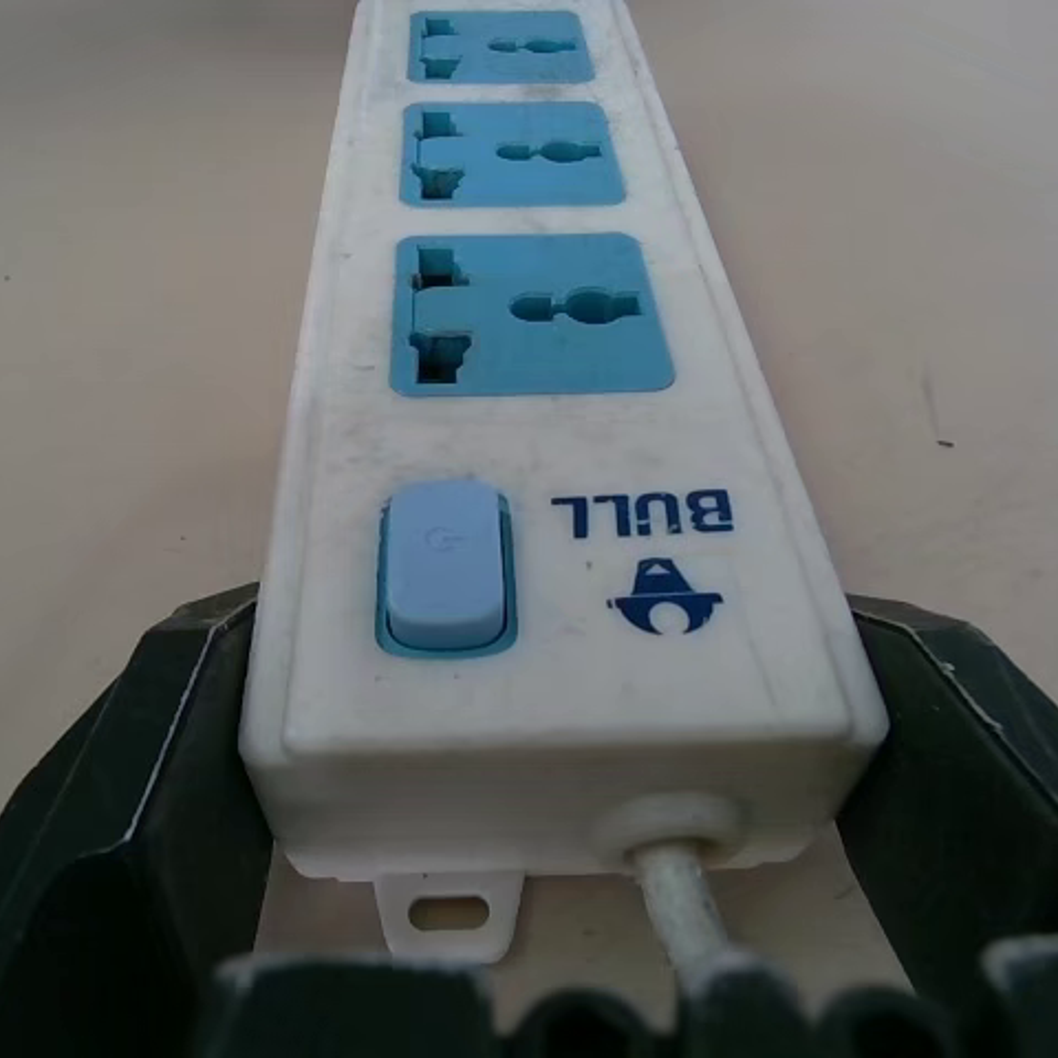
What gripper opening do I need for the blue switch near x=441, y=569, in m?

Maybe 0.011 metres.

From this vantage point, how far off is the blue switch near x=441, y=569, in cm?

7.6 centimetres or so.

